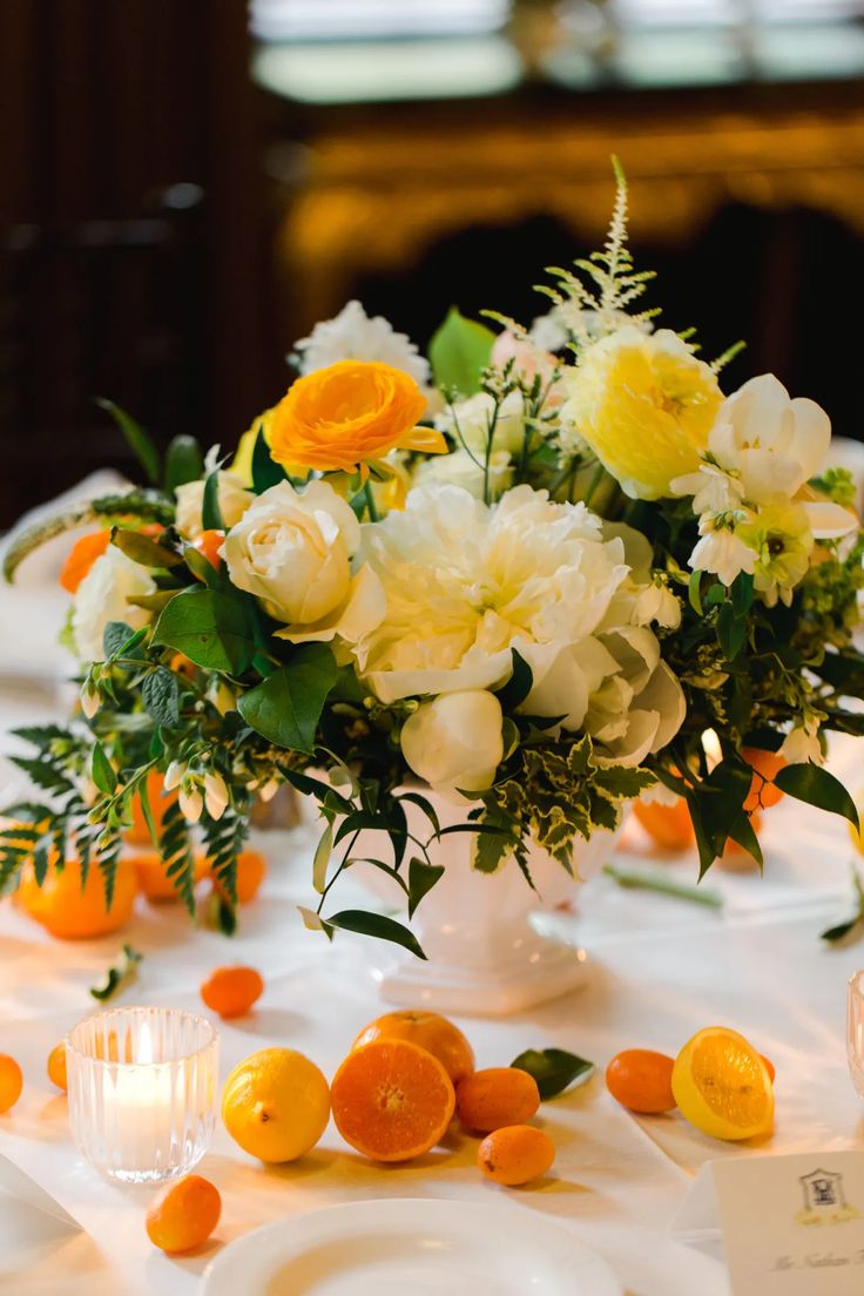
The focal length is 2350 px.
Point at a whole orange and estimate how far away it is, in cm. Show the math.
Position in the image: (424, 1037)
Edges: (371, 1021), (473, 1055)
Size in pixels = √((473 − 371)² + (1055 − 1021)²) = 108 px
Real size ≈ 5.5 cm
Distance = focal length × real size ÷ size in pixels = 2350 × 5.5 ÷ 108 = 119.7 cm
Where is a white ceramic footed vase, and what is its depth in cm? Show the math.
Position in the image: (478, 923)
Edges: (351, 871), (585, 951)
Size in pixels = √((585 − 351)² + (951 − 871)²) = 247 px
Real size ≈ 13.9 cm
Distance = focal length × real size ÷ size in pixels = 2350 × 13.9 ÷ 247 = 132.2 cm
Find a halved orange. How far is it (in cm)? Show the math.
Position in the image: (391, 1099)
Edges: (337, 1071), (446, 1129)
Size in pixels = √((446 − 337)² + (1129 − 1071)²) = 123 px
Real size ≈ 6.0 cm
Distance = focal length × real size ÷ size in pixels = 2350 × 6.0 ÷ 123 = 114.6 cm
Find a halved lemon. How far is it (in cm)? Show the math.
Position in the image: (723, 1085)
Edges: (693, 1035), (754, 1136)
Size in pixels = √((754 − 693)² + (1136 − 1035)²) = 118 px
Real size ≈ 5.9 cm
Distance = focal length × real size ÷ size in pixels = 2350 × 5.9 ÷ 118 = 117.5 cm
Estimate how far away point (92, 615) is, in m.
1.27
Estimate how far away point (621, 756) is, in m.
1.17
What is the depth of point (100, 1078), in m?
1.12
